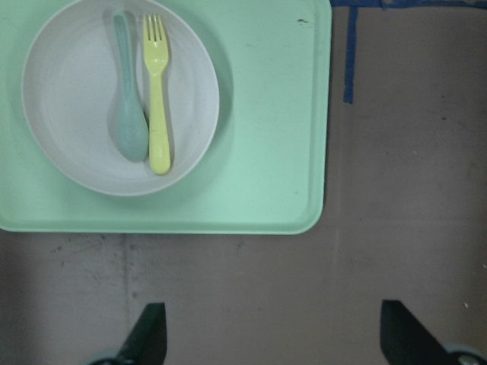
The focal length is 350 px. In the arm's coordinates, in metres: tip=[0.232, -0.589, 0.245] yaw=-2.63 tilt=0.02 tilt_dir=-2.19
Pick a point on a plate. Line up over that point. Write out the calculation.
Plate: pixel (70, 76)
Where the gripper would land: (252, 211)
Error right in the image ≈ -0.189 m
Error up in the image ≈ 0.153 m
Image right, in the arm's axes = (cos(yaw), sin(yaw)) = (cos(-2.63), sin(-2.63)) = (-0.872, -0.490)
Image up, in the arm's axes = (-sin(yaw), cos(yaw)) = (0.490, -0.872)
Move = error right * image right + error up * image up = -0.189 * (-0.872, -0.490) + 0.153 * (0.490, -0.872) = (0.240, -0.041) m
Target = tip + move = (0.232, -0.589) + (0.240, -0.041) = (0.472, -0.630) m
Length of the move = sqrt(0.240^2 + (-0.041)^2) = 0.243 m
Lined up to begin with (within 0.02 m)? 0.243 >= 0.02, so no
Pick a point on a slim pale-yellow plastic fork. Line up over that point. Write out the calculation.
Slim pale-yellow plastic fork: pixel (156, 49)
Where the gripper would land: (252, 211)
Error right in the image ≈ -0.096 m
Error up in the image ≈ 0.177 m
Image right, in the arm's axes = (cos(yaw), sin(yaw)) = (cos(-2.63), sin(-2.63)) = (-0.872, -0.490)
Image up, in the arm's axes = (-sin(yaw), cos(yaw)) = (0.490, -0.872)
Move = error right * image right + error up * image up = -0.096 * (-0.872, -0.490) + 0.177 * (0.490, -0.872) = (0.170, -0.107) m
Target = tip + move = (0.232, -0.589) + (0.170, -0.107) = (0.402, -0.696) m
Length of the move = sqrt(0.170^2 + (-0.107)^2) = 0.201 m
Lined up to begin with (within 0.02 m)? 0.201 >= 0.02, so no
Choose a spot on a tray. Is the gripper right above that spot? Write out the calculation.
Tray: pixel (256, 182)
Where the gripper would land: (252, 211)
Error right in the image ≈ 0.005 m
Error up in the image ≈ 0.033 m
Image right, in the arm's axes = (cos(yaw), sin(yaw)) = (cos(-2.63), sin(-2.63)) = (-0.872, -0.490)
Image up, in the arm's axes = (-sin(yaw), cos(yaw)) = (0.490, -0.872)
Move = error right * image right + error up * image up = 0.005 * (-0.872, -0.490) + 0.033 * (0.490, -0.872) = (0.012, -0.031) m
Target = tip + move = (0.232, -0.589) + (0.012, -0.031) = (0.244, -0.620) m
Length of the move = sqrt(0.012^2 + (-0.031)^2) = 0.033 m
Lined up (within 0.02 m)? 0.033 >= 0.02, so no
